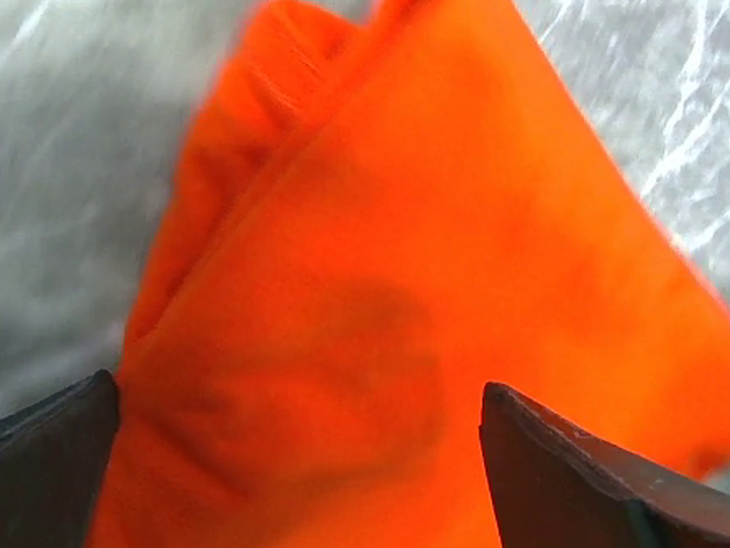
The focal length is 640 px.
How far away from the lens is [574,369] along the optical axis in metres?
0.228

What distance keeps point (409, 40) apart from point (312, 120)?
33mm

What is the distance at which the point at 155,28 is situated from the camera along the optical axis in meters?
0.136

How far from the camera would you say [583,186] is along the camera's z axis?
0.690ft

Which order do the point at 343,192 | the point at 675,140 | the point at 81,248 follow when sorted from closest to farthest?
the point at 81,248
the point at 343,192
the point at 675,140

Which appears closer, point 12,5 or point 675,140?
point 12,5

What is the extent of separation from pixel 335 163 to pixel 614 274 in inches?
4.63

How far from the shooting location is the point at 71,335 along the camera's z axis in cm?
14.1

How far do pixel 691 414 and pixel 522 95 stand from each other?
6.81 inches

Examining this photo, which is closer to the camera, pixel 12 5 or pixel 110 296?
pixel 12 5

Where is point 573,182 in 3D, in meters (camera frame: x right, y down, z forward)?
(0.065, -0.028, 0.207)

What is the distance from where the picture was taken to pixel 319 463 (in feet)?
0.568

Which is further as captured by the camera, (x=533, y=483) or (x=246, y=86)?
(x=246, y=86)

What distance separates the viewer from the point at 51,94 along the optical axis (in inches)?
5.04

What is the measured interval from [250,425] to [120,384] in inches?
1.33

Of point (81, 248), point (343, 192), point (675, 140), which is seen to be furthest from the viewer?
point (675, 140)

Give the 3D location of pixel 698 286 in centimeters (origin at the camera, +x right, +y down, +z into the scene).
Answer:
(13.2, 0.5, 26.4)

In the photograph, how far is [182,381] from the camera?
151mm

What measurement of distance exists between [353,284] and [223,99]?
0.182 ft

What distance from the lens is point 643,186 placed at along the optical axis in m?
0.239

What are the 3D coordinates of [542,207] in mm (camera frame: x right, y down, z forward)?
(53, -20, 200)

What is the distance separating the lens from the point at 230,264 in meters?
0.152

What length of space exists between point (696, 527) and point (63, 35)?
0.134 metres
